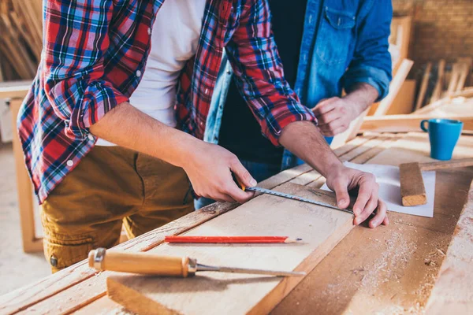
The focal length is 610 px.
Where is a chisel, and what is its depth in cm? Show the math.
Position in the image: (164, 265)
Edges: (88, 259), (304, 275)
Apparent size = √((304 − 88)² + (275 − 259)²) = 217 px
True size ≈ 27.7 cm
Depth = focal length × true size ÷ apparent size = 610 × 27.7 ÷ 217 = 77.9 cm
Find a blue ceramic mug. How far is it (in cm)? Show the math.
Position in the image: (442, 136)
Edges: (441, 119), (444, 160)
Apparent size = √((444 − 441)² + (160 − 119)²) = 41 px
True size ≈ 8.6 cm
Depth = focal length × true size ÷ apparent size = 610 × 8.6 ÷ 41 = 128.0 cm
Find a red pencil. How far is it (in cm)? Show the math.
Position in the image: (230, 239)
Edges: (164, 239), (301, 239)
Apparent size = 301 − 164 = 137 px
True size ≈ 19.4 cm
Depth = focal length × true size ÷ apparent size = 610 × 19.4 ÷ 137 = 86.4 cm
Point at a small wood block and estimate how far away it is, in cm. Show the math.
Position in the image: (411, 185)
Edges: (407, 163), (415, 205)
Apparent size = √((415 − 407)² + (205 − 163)²) = 43 px
True size ≈ 7.4 cm
Depth = focal length × true size ÷ apparent size = 610 × 7.4 ÷ 43 = 105.0 cm
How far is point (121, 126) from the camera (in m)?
0.985
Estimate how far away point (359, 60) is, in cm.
152.7
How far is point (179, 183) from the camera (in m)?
1.295
